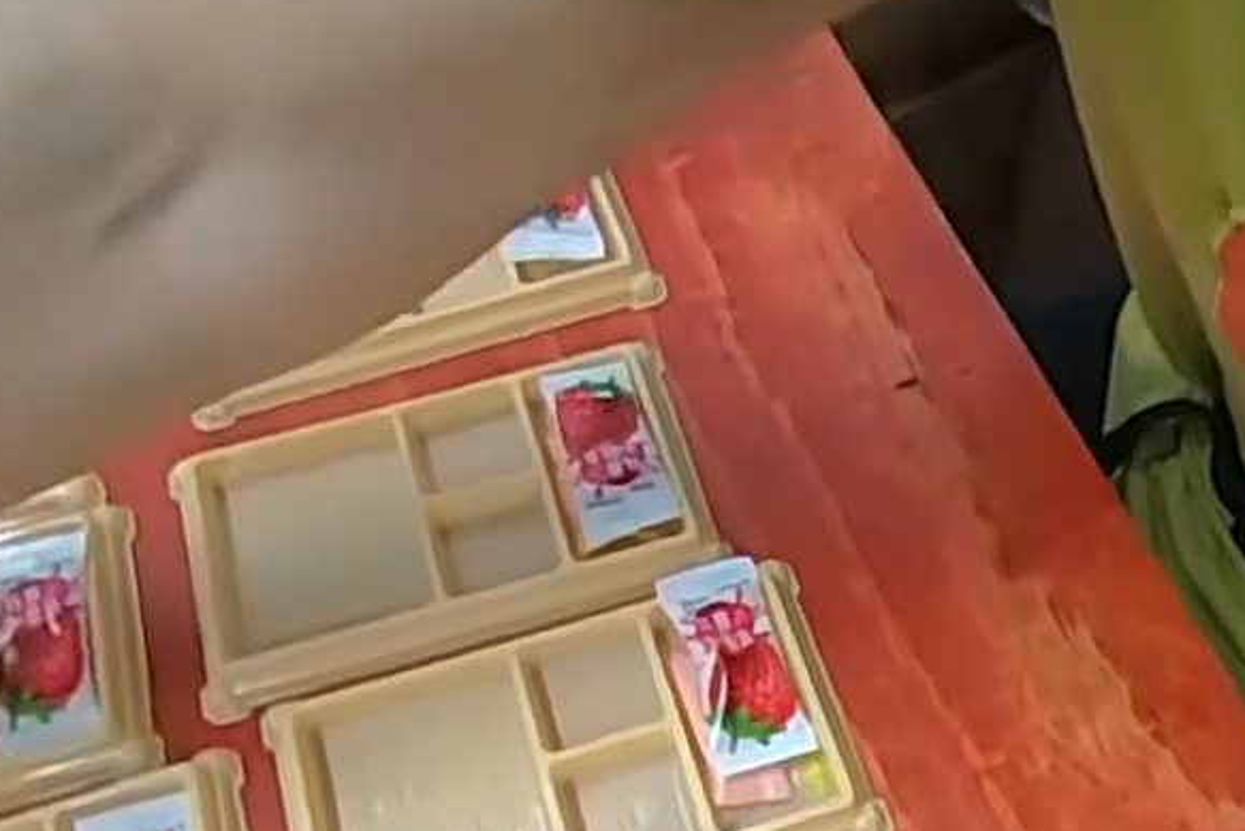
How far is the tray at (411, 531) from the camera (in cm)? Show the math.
Edge pixels: (195, 601), (689, 454)
Actual span ≈ 13.9 cm
Span in pixels = √((689 - 195)² + (601 - 454)²) = 515 px
Focal length ≈ 1420 px
Distance from the camera = focal length × actual span / span in pixels = 1420 × 13.9 / 515 = 38.3 cm
